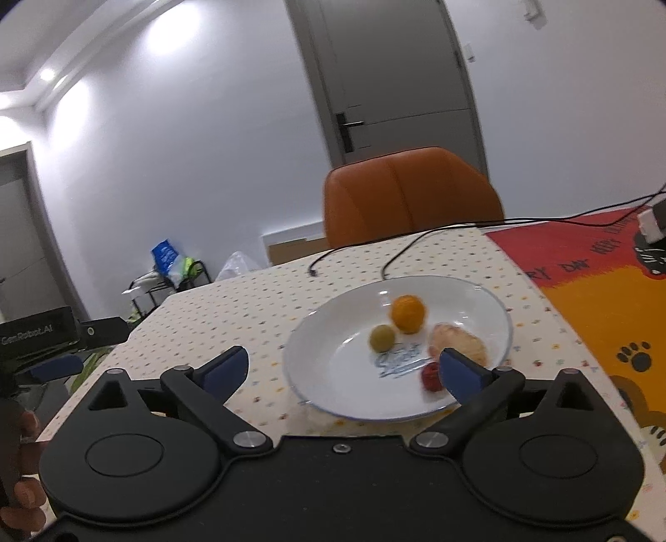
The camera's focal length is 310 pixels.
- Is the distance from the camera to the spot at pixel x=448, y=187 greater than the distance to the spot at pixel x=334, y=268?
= Yes
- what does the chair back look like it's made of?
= leather or faux leather
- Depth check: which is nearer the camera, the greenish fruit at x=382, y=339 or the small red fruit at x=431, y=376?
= small red fruit
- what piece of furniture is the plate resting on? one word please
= table
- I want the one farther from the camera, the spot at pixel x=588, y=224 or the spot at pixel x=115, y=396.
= spot at pixel x=588, y=224
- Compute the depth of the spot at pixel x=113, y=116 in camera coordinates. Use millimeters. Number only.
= 1528
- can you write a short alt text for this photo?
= A black gripper reaches toward a white plate holding a few round, fruit-like items in a white-walled room.
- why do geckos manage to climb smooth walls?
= Their toe pads are covered in tiny hairs that cling to surfaces.
